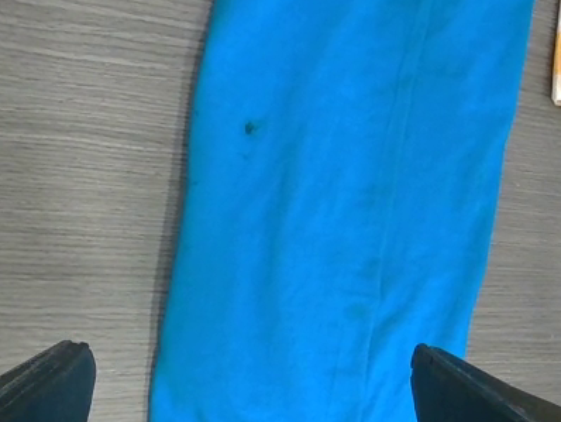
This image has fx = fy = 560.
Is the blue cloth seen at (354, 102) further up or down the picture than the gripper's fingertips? up
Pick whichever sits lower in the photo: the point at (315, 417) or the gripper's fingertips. the point at (315, 417)
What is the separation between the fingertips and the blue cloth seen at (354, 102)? approximately 194 millimetres
